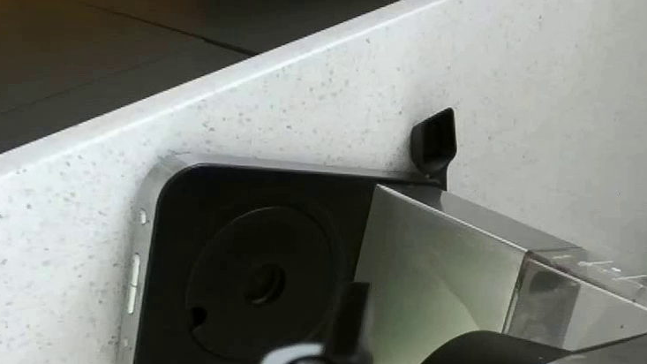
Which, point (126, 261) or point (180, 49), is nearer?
point (126, 261)

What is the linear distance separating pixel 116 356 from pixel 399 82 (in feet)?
0.969

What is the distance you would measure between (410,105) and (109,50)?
30.0cm

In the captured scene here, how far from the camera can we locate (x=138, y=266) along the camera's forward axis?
42.6 centimetres

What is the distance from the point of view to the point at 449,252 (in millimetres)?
441

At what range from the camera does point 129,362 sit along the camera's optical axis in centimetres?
43.3

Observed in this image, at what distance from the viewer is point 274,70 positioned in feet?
1.541

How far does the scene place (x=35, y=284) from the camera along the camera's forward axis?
41.5cm

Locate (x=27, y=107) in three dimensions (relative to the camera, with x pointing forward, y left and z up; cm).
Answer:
(55.8, 22.9, 5.7)

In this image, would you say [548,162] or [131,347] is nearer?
[131,347]

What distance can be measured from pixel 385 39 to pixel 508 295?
9.05 inches

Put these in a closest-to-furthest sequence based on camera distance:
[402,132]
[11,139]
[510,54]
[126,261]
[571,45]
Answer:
1. [126,261]
2. [11,139]
3. [402,132]
4. [510,54]
5. [571,45]

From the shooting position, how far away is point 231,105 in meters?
0.458

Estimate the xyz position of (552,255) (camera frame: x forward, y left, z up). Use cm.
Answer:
(38.9, -14.3, -4.6)

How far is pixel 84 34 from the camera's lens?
2.463 feet

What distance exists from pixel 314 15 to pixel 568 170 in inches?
13.41

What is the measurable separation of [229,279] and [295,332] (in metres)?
0.080

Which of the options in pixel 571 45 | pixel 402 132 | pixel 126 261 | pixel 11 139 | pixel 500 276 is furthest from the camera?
pixel 571 45

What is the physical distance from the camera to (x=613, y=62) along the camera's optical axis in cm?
71.9

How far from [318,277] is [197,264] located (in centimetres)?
10.1

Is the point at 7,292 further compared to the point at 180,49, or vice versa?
the point at 180,49

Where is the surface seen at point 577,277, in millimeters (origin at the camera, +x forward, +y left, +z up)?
(363, -150, -56)

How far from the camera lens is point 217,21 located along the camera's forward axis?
0.683m
